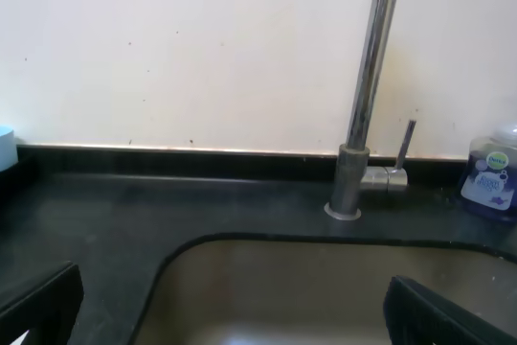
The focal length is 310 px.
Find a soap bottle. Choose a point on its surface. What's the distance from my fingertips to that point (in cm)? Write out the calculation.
Where the fingertips would meet: at (234, 286), depth: about 9.7 cm
Soap bottle: at (504, 166), depth: about 39.1 cm
Forward = object depth - fingertip depth = 39.1 - 9.7 = 29.4 cm
Right of the fingertips: about 34.0 cm
Down from the fingertips: about -4.6 cm
Straight-line distance = sqrt(forward^2 + right^2 + down^2) = sqrt(29.4^2 + 34.0^2 + (-4.6)^2) = 45.2 cm
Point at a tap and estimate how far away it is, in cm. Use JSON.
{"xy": [356, 176], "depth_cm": 39.0}
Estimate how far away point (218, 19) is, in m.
0.425
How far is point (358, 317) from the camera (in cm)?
42.8
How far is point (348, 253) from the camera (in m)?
0.389
